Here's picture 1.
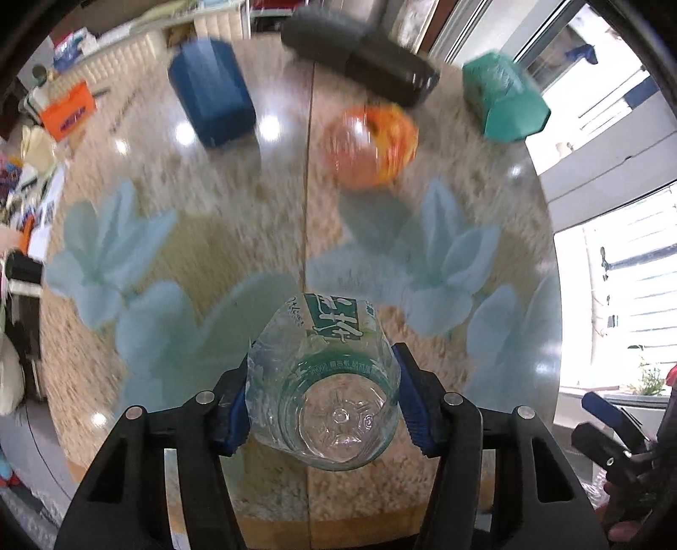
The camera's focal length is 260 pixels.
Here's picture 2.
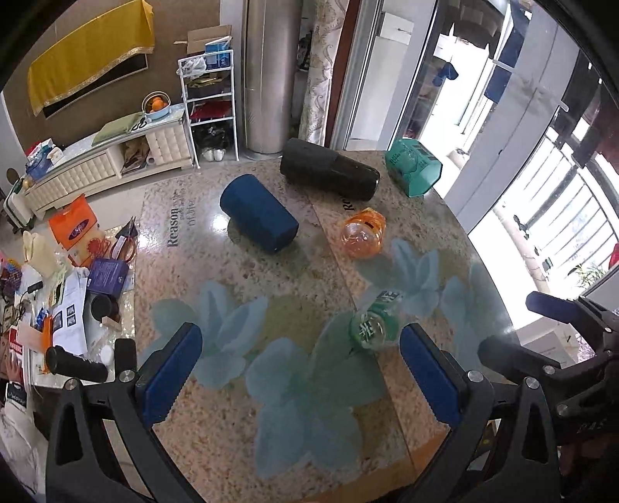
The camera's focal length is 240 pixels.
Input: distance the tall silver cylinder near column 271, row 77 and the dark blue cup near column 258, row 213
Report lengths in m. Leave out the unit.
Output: 1.327
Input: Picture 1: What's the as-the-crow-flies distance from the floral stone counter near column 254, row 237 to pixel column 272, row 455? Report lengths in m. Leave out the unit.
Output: 0.180
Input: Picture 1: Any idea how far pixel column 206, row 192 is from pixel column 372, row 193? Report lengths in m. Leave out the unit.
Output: 0.145
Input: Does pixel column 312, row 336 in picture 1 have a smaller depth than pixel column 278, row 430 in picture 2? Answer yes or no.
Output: Yes
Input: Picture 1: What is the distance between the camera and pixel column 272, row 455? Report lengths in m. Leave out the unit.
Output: 0.174
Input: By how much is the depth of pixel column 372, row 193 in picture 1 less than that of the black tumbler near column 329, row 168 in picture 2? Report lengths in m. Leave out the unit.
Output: 0.169
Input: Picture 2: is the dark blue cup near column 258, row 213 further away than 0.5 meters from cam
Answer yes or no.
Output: No
